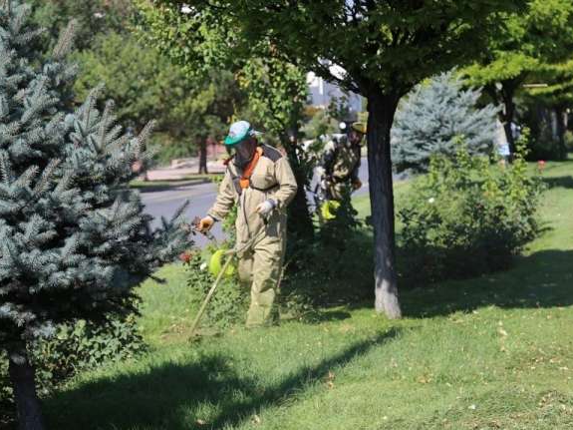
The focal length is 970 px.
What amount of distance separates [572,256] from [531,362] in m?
5.79

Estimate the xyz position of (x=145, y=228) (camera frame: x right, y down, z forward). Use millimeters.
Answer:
(-746, 74, 5168)

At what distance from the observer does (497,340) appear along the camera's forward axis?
283 inches

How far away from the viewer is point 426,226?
36.8 feet

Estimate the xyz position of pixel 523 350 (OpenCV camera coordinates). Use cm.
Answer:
(168, 96, 690)

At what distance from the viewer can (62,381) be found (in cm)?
683

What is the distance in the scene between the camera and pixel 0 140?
4.61 m

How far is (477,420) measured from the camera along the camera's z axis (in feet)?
17.2

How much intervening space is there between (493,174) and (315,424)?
9.65 meters

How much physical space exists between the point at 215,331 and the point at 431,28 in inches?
121

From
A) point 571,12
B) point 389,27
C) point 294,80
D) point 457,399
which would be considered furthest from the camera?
point 571,12

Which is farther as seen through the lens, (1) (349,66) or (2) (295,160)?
(2) (295,160)

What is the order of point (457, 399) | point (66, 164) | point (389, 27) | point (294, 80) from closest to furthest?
point (66, 164) < point (457, 399) < point (389, 27) < point (294, 80)

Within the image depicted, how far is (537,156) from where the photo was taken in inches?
1665

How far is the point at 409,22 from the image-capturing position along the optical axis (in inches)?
287

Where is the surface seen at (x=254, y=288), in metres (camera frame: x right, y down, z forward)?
(-0.27, 0.62, 8.16)

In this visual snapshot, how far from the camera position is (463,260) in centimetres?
1125

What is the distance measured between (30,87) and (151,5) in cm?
688

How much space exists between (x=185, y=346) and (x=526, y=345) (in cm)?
255

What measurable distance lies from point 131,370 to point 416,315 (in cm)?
293

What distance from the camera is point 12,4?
5029 mm

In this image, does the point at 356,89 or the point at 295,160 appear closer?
the point at 356,89

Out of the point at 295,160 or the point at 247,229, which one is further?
the point at 295,160
